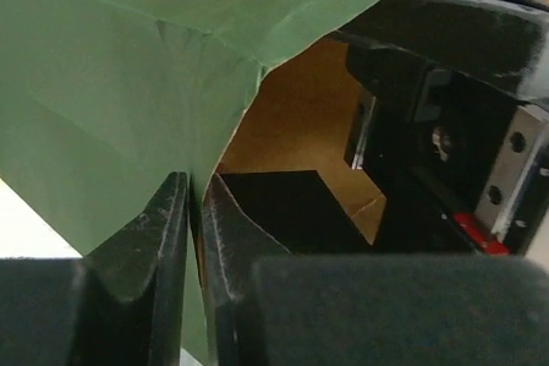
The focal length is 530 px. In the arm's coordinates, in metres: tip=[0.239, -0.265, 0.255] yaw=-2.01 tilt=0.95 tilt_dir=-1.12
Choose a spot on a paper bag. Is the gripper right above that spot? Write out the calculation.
Paper bag: pixel (111, 33)
Where the gripper would land: (29, 113)
Gap right in the picture ~ -0.012 m, ignoring height (the point only appears right of the landing spot because of the viewpoint)
Gap up in the picture ~ 0.039 m
Picture right, in the arm's axes = (cos(yaw), sin(yaw)) = (cos(-2.01), sin(-2.01)) = (-0.425, -0.905)
Picture up, in the arm's axes = (-sin(yaw), cos(yaw)) = (0.905, -0.425)
Move = gap right * picture right + gap up * picture up = -0.012 * (-0.425, -0.905) + 0.039 * (0.905, -0.425) = (0.040, -0.006) m
New position = tip + move = (0.239, -0.265) + (0.040, -0.006) = (0.279, -0.271) m
Distance to move = sqrt(0.040**2 + (-0.006)**2) = 0.040 m
Lined up (within 0.02 m)? 0.040 >= 0.02, so no
